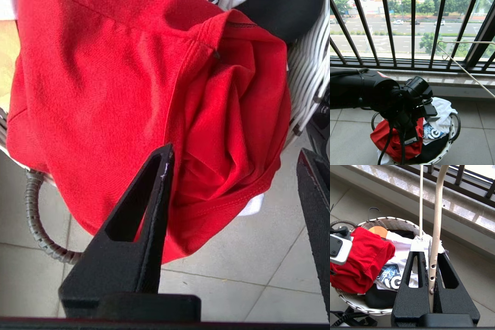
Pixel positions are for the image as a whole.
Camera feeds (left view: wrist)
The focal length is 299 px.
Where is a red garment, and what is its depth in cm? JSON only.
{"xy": [136, 105], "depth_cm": 17.6}
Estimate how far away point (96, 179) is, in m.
0.189
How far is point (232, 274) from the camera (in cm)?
88.4
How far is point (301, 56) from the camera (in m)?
0.295
